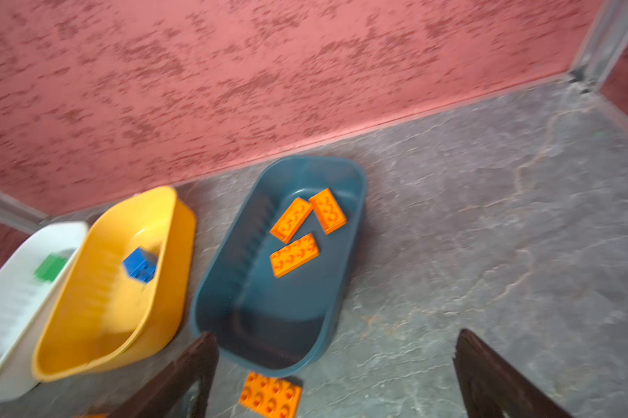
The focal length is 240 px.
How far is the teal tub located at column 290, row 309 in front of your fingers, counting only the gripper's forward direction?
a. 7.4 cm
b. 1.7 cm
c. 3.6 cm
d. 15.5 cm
d.
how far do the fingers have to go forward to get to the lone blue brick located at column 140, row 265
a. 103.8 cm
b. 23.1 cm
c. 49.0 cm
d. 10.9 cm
b.
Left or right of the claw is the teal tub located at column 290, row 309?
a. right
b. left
b.
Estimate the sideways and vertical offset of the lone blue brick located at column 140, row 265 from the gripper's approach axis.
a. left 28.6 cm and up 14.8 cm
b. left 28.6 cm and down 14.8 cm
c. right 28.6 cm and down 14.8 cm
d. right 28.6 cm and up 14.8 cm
b.
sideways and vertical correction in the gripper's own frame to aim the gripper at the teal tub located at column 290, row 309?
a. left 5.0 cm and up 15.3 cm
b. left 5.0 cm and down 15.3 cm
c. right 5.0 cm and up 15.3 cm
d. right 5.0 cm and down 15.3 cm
b.
